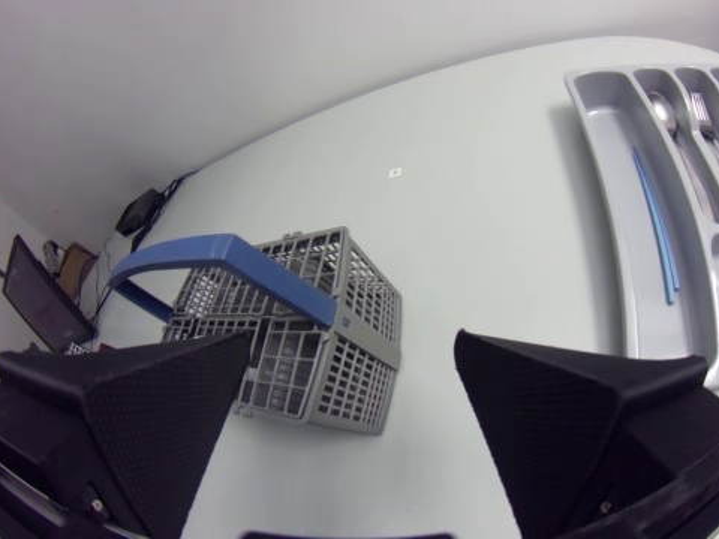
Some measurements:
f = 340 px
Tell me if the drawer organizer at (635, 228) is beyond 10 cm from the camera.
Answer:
yes
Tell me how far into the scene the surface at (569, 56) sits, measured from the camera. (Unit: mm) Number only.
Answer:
390
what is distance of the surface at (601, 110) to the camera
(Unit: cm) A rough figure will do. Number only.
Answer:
31
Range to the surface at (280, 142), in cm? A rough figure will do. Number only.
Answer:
69
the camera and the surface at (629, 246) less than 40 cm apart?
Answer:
yes
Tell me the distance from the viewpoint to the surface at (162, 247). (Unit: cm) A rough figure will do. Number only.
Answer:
19
